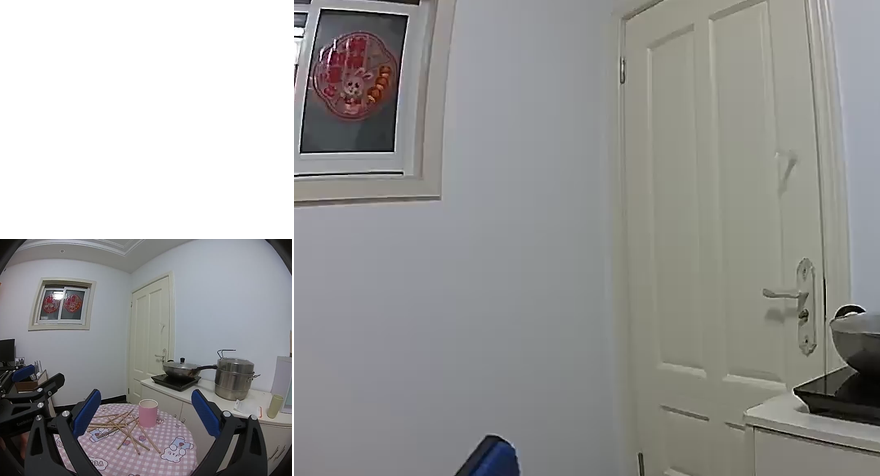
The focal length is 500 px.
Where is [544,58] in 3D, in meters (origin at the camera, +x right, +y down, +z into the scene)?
(-0.193, -0.685, 1.871)

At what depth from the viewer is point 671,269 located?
5.549ft

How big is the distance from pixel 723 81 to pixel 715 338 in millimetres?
810

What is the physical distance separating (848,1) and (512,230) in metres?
1.283

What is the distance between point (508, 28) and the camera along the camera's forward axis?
5.896 ft

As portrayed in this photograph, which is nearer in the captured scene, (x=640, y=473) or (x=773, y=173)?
(x=773, y=173)

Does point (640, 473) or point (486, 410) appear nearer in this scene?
point (486, 410)

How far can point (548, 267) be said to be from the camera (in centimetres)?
182.8

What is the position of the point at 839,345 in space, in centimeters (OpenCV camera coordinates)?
(44.1, 18.9, 80.2)

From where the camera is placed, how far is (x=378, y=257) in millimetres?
1521

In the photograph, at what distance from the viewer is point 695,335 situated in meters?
1.598

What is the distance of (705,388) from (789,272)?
0.510 meters

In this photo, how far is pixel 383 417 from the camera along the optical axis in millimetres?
1469

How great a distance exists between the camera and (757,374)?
1.381 metres

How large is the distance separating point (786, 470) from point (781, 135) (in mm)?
917

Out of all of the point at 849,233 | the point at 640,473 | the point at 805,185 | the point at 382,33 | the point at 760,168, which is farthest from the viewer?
the point at 640,473

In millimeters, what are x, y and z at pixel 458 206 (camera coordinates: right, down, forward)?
(-440, -110, 1675)

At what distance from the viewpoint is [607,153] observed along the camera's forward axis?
197.5cm

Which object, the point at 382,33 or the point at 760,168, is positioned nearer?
the point at 760,168

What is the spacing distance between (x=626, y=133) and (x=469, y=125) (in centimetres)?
59.1

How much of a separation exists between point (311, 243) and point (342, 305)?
0.213 metres

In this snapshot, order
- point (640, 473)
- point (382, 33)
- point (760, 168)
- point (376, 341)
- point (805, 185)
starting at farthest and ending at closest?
point (640, 473)
point (382, 33)
point (376, 341)
point (760, 168)
point (805, 185)

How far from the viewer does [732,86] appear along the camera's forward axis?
146.4 cm
